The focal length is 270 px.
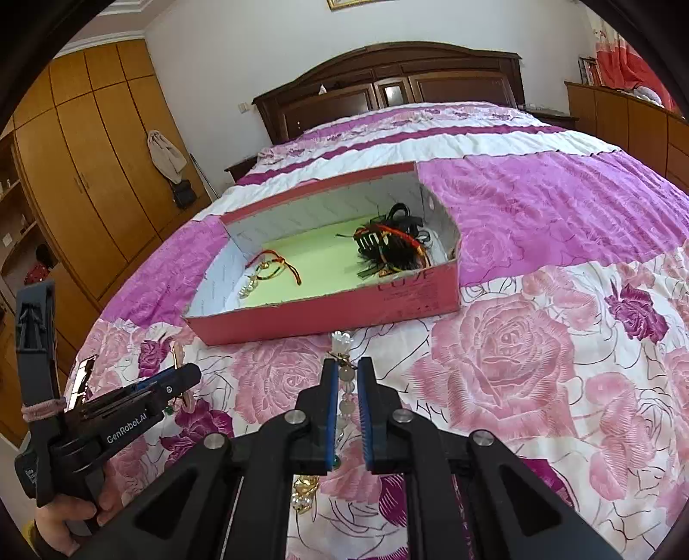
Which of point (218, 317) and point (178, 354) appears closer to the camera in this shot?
point (178, 354)

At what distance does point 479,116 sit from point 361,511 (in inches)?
56.84

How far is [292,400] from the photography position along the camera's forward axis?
192mm

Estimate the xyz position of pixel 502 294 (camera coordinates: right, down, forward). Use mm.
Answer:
(135, -5, 198)

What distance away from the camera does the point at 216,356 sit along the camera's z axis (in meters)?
0.251

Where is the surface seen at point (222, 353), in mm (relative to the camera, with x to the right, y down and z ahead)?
(-128, 57, 251)

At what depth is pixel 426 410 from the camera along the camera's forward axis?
0.154 metres

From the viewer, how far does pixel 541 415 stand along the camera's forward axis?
11.9 cm

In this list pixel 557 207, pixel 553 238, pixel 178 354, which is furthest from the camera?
pixel 557 207

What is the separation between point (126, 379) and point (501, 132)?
1.131m

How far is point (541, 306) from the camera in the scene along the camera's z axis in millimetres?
173

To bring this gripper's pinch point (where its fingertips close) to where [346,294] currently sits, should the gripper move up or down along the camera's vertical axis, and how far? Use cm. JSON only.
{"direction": "up", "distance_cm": 4.0}

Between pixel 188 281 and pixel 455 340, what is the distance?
0.399m

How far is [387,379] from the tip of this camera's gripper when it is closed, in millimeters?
64

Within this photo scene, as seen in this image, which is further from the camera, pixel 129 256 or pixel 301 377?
pixel 129 256

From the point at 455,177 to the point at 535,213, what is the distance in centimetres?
16.8

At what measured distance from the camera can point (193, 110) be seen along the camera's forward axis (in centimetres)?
160.5

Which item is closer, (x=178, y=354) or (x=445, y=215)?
(x=178, y=354)

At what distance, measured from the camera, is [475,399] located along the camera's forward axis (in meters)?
0.146

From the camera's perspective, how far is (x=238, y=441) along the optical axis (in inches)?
2.61

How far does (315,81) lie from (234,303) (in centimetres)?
193.9

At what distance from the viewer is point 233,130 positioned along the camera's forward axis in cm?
177.0

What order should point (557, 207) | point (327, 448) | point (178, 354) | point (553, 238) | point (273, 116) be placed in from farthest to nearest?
point (273, 116) → point (557, 207) → point (553, 238) → point (178, 354) → point (327, 448)

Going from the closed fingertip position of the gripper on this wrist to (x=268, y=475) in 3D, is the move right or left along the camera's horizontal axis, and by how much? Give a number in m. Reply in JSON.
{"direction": "left", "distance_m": 0.019}

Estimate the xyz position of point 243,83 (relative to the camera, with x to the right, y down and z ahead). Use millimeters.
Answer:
(-817, -1727, 1462)

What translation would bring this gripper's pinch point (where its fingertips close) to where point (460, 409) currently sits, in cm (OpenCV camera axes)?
(7.2, 3.3, 1.6)

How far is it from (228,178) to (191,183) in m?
0.360
